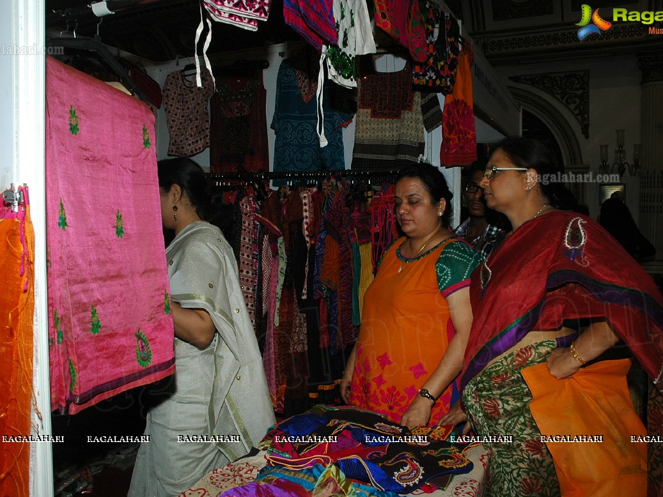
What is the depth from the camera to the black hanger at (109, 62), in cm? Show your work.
Opposite edges: (46, 42), (150, 102)
Actual size across the view ≈ 28.4 cm
Size in pixels = √((150 − 46)² + (102 − 42)²) = 120 px
Focal length ≈ 490 px
Distance = focal length × actual size / size in pixels = 490 × 28.4 / 120 = 116.0 cm
